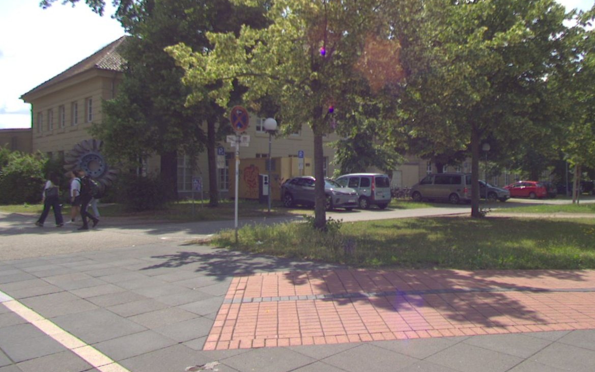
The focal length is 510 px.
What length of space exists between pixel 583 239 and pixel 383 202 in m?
14.9

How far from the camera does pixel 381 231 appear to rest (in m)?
13.4

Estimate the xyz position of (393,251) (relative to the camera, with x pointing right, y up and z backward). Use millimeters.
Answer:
(1860, -1217, -9672)

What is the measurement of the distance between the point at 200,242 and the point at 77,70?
30.6 meters

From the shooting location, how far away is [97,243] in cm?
1221

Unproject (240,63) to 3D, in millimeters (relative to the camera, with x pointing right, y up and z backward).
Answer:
(-1401, 2977, -12757)

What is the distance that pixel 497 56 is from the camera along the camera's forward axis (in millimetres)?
10219

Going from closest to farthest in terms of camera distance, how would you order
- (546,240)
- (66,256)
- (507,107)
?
(66,256)
(546,240)
(507,107)

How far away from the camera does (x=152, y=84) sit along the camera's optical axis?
22400 mm

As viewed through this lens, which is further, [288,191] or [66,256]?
[288,191]

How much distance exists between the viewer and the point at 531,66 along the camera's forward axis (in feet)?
41.8

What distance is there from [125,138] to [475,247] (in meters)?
15.0

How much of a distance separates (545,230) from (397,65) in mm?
6971

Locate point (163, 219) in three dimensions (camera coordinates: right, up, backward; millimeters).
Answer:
(-5275, -1283, -20777)

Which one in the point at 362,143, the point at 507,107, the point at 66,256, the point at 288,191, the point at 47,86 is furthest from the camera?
the point at 47,86

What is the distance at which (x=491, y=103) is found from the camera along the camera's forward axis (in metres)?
13.9

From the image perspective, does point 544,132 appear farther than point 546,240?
Yes

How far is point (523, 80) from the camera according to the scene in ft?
45.4

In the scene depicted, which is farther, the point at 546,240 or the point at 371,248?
the point at 546,240

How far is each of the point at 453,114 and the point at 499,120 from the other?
231cm

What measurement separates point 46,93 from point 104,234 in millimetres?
27101

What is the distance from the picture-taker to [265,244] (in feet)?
34.6

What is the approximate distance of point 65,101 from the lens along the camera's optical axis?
36.1 meters
